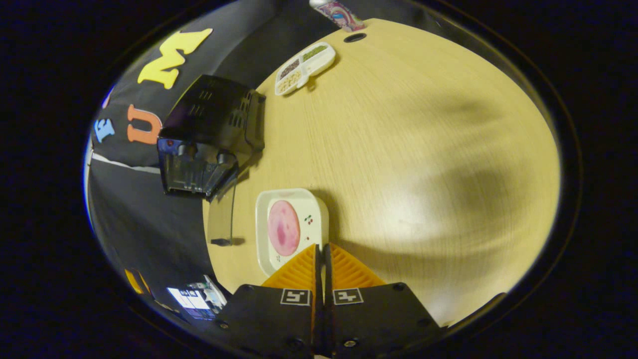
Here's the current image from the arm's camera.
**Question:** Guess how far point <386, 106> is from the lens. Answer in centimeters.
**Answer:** It's roughly 14.0 centimeters from the lens.

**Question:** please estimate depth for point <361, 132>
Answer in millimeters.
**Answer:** 158 millimeters, roughly.

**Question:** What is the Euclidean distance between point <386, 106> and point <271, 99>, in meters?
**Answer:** ~0.285 meters

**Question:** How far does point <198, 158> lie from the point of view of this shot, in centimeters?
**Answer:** Close to 21.4 centimeters.

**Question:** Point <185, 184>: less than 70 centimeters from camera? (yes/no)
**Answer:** yes

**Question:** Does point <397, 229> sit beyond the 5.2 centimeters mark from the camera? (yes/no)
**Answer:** yes

